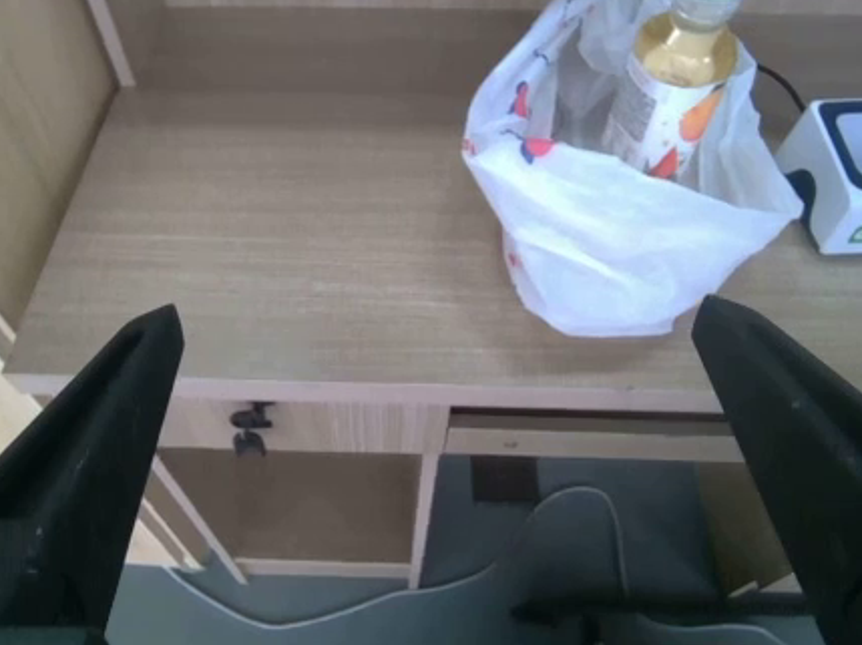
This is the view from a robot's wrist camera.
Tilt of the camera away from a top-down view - 36°
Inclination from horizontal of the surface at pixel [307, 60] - 0°
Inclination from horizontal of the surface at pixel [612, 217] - 68°
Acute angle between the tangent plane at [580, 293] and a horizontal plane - 37°
